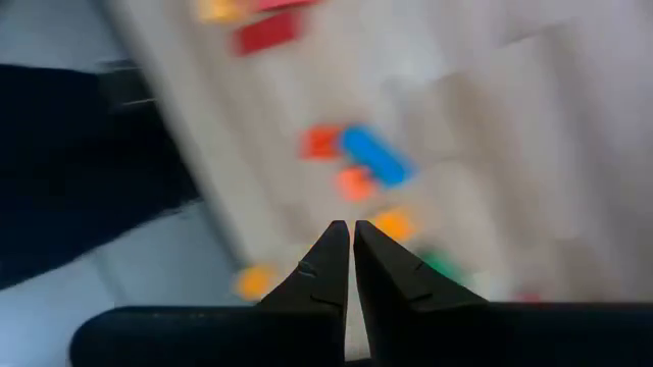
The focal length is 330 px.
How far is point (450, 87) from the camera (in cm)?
30.5
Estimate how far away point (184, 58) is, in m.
0.390
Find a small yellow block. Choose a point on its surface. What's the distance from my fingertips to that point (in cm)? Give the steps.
Where the fingertips would meet: at (358, 238), depth: about 10.9 cm
Small yellow block: at (393, 222), depth: about 35.5 cm
Ahead = object depth - fingertip depth = 35.5 - 10.9 = 24.6 cm
Right of the fingertips: about 6.2 cm
Down from the fingertips: about 2.5 cm
Straight-line distance = sqrt(ahead^2 + right^2 + down^2) = sqrt(24.6^2 + 6.2^2 + 2.5^2) = 25.5 cm
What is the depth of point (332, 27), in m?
0.325
